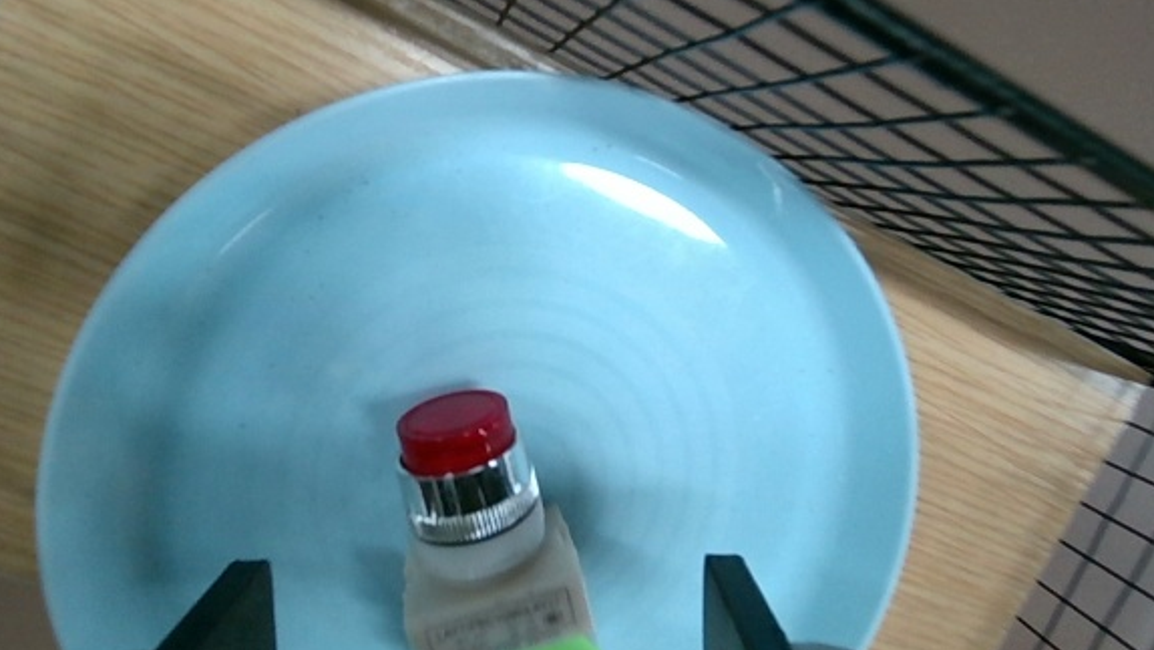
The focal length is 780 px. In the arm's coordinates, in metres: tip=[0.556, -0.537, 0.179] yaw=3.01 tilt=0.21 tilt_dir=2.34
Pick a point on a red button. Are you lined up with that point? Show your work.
Red button: at (477, 556)
Where the gripper would land: (492, 579)
Gap right in the picture ~ -0.003 m
Gap up in the picture ~ 0.009 m
Picture right, in the arm's axes = (cos(yaw), sin(yaw)) = (cos(3.01), sin(3.01)) = (-0.991, 0.131)
Picture up, in the arm's axes = (-sin(yaw), cos(yaw)) = (-0.131, -0.991)
Move = gap right * picture right + gap up * picture up = -0.003 * (-0.991, 0.131) + 0.009 * (-0.131, -0.991) = (0.002, -0.009) m
New position = tip + move = (0.556, -0.537) + (0.002, -0.009) = (0.558, -0.546) m
Length of the move = sqrt(0.002**2 + (-0.009)**2) = 0.009 m
Lined up (within 0.02 m)? 0.009 < 0.02, so yes
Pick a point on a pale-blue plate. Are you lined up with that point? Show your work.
Pale-blue plate: at (678, 318)
Where the gripper would land: (492, 579)
Gap right in the picture ~ 0.047 m
Gap up in the picture ~ 0.050 m
Picture right, in the arm's axes = (cos(yaw), sin(yaw)) = (cos(3.01), sin(3.01)) = (-0.991, 0.131)
Picture up, in the arm's axes = (-sin(yaw), cos(yaw)) = (-0.131, -0.991)
Move = gap right * picture right + gap up * picture up = 0.047 * (-0.991, 0.131) + 0.050 * (-0.131, -0.991) = (-0.053, -0.043) m
New position = tip + move = (0.556, -0.537) + (-0.053, -0.043) = (0.503, -0.580) m
Length of the move = sqrt((-0.053)**2 + (-0.043)**2) = 0.068 m
Lined up (within 0.02 m)? 0.068 >= 0.02, so no
